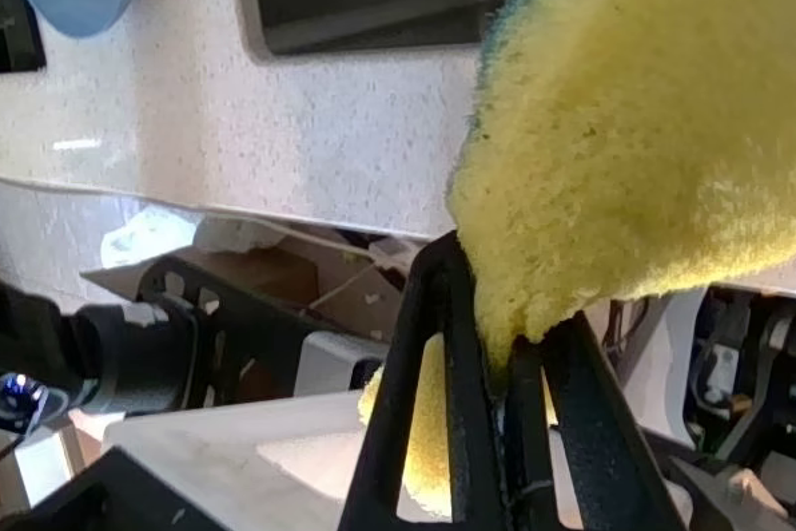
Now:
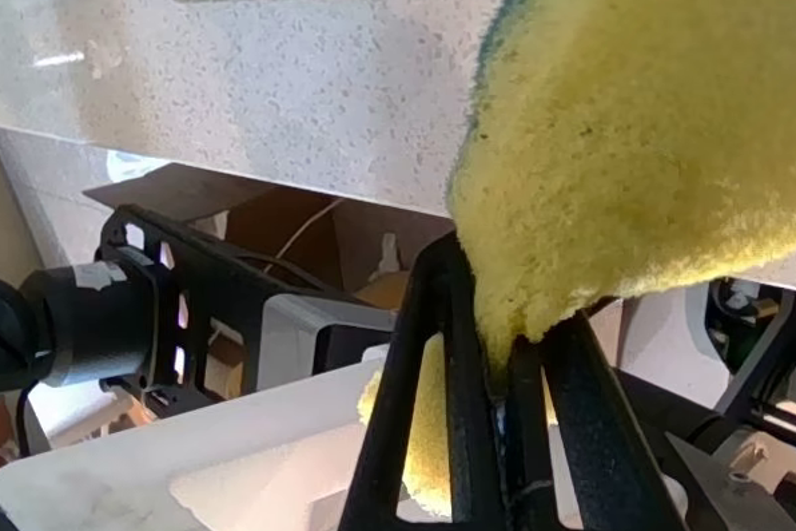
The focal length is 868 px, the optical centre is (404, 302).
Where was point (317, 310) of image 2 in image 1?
[353, 346]
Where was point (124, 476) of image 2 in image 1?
[218, 437]
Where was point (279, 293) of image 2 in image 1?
[317, 330]
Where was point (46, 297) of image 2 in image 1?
[96, 328]
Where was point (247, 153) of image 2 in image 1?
[307, 198]
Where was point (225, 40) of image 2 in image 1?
[300, 99]
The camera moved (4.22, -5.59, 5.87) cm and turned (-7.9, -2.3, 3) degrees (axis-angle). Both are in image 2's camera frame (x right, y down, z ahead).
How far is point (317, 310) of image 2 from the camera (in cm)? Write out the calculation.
In image 1: (353, 346)
Lens distortion: small
Without the rotation = (353, 346) rotated by (7.9, 2.3, -3) degrees = (387, 228)
Disparity in y = 228 - 310 = -82 px
Pixels from centre = 228 - 302 = -74 px
Depth = (focal length × move down - pixels from centre × move ahead) / disparity = (868 × (-5.59) - (-74) × 5.87) / (-82) = (-4852.12 - (-434.38)) / (-82) = -4417.74 / (-82) = 53.9 cm
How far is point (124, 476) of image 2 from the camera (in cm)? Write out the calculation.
In image 1: (218, 437)
Lens distortion: small
Without the rotation = (218, 437) rotated by (7.9, 2.3, -3) degrees = (260, 324)
Disparity in y = 324 - 476 = -152 px
Pixels from centre = 324 - 302 = 22 px
Depth = (focal length × move down - pixels from centre × move ahead) / disparity = (868 × (-5.59) - 22 × 5.87) / (-152) = (-4852.12 - 129.14) / (-152) = -4981.26 / (-152) = 32.8 cm
